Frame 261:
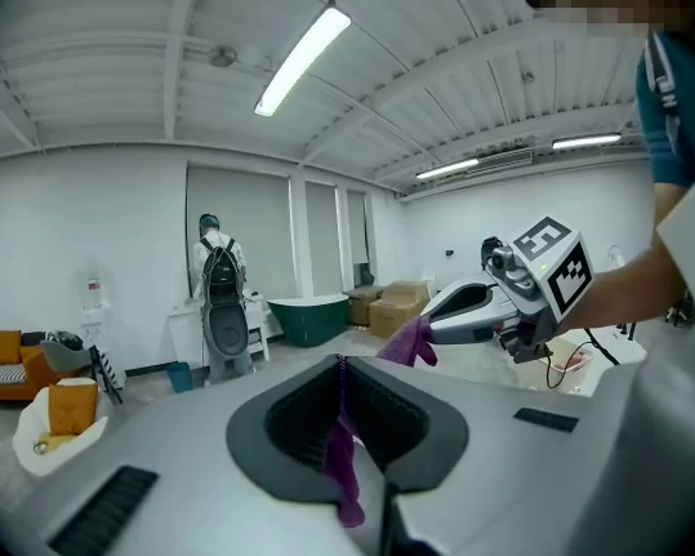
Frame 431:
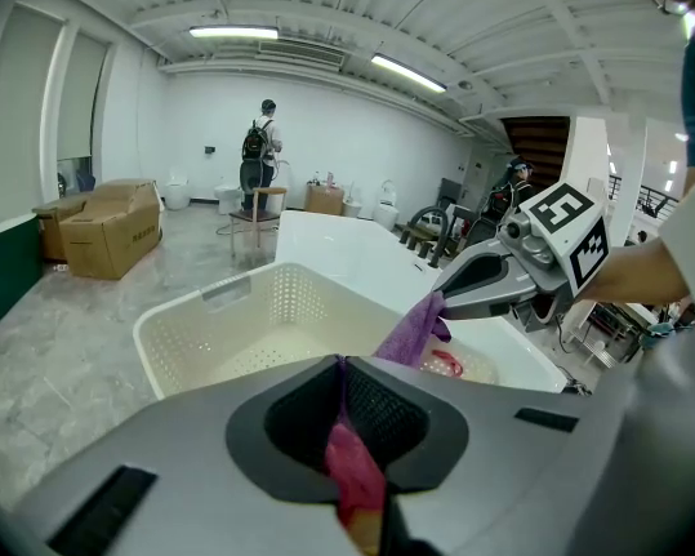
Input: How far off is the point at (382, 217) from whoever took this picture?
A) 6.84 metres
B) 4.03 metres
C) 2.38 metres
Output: B) 4.03 metres
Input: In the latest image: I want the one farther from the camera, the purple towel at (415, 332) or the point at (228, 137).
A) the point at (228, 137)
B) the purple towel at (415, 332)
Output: A) the point at (228, 137)
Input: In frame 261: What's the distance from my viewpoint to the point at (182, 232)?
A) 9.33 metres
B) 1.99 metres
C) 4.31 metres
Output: B) 1.99 metres
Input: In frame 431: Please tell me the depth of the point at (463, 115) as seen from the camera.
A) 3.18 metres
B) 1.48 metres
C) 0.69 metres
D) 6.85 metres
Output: A) 3.18 metres
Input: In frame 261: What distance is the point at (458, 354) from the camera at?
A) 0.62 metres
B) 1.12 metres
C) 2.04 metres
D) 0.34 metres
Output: C) 2.04 metres
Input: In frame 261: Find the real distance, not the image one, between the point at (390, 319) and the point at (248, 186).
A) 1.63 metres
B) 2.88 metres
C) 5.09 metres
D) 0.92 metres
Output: B) 2.88 metres
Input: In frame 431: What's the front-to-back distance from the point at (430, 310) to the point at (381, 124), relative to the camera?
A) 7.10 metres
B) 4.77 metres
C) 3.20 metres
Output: C) 3.20 metres
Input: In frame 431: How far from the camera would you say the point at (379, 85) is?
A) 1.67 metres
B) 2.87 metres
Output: B) 2.87 metres
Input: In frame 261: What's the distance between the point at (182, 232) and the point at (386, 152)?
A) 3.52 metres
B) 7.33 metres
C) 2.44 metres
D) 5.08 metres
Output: A) 3.52 metres
